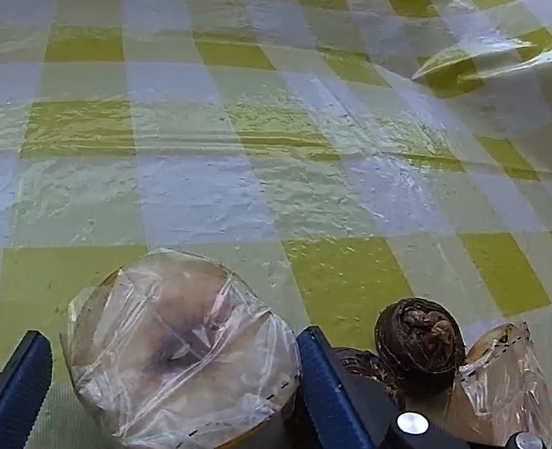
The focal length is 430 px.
Need to know how much deeper the spot at (x=456, y=127) is than the spot at (x=118, y=128). Give it in m. Use a full sentence.
Along the optical axis, the spot at (x=456, y=127) is offset behind the spot at (x=118, y=128) by 0.130m.
What's the range from the camera to the spot at (x=312, y=49) in m? Use a full sentence.
The scene depth at the spot at (x=312, y=49) is 0.362m.
How far does the camera sit from the spot at (x=93, y=410) in m? Use a full sentence.
The camera sees the spot at (x=93, y=410) at a depth of 0.088m.
Tell me how far into the scene the spot at (x=77, y=423) sits, measured from the camera. Give it in m. Use a full sentence.
Looking through the camera, the spot at (x=77, y=423) is about 0.108m away.
When you look at this picture and think about how far things are from the camera, which would you say is nearer, the spot at (x=364, y=236) or the spot at (x=266, y=328)? Use a full sentence.
For the spot at (x=364, y=236) versus the spot at (x=266, y=328), closer to the camera is the spot at (x=266, y=328).
What's the spatial distance between the spot at (x=456, y=127) and the spot at (x=77, y=423) in m? Use a full sentence.
A string stretched from the spot at (x=456, y=127) to the spot at (x=77, y=423) would measure 0.345m.
For the log: distance between the spot at (x=118, y=128) and the spot at (x=266, y=328) in m? Use a full sentence.
The distance separating the spot at (x=118, y=128) and the spot at (x=266, y=328) is roughly 0.146m.
Next, the distance between the spot at (x=364, y=236) and the spot at (x=312, y=49). Give it in m. Use a full sentence.
The real-world distance between the spot at (x=364, y=236) and the spot at (x=312, y=49) is approximately 0.224m.
